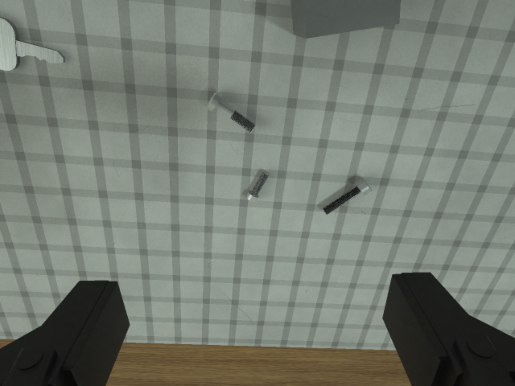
Fingertips to the surface at (430,10), what's the distance?
(1) 18.0 cm (2) 27.2 cm

(1)

Is the bolt at pixel (257,187) within 5 cm of the gripper's line of approach?
(1) No (2) Yes

(2)

What's the offset between my fingertips and the key, per axis of my own frame?
(1) 12.4 cm left; 5.6 cm up; 12.5 cm forward (2) 12.4 cm left; 5.6 cm down; 12.5 cm forward (3) 12.4 cm right; 5.6 cm up; 12.5 cm forward (4) 12.4 cm right; 5.6 cm down; 12.5 cm forward

(1)

What is the depth gap between the gripper fingertips and the bolt at pixel (257,187), along the approach direction only?
(1) 24.1 cm (2) 12.4 cm

(2)

How far forward until the jaws are level with the surface at (257,203)?
(1) 5.8 cm (2) 13.1 cm (3) 19.6 cm (4) 8.7 cm

(2)

How should I move — left/right, up/down — so the gripper aims at the bolt at pixel (228,112)?
(1) 1.4 cm left; 2.2 cm down (2) 1.4 cm left; 2.2 cm up

(2)

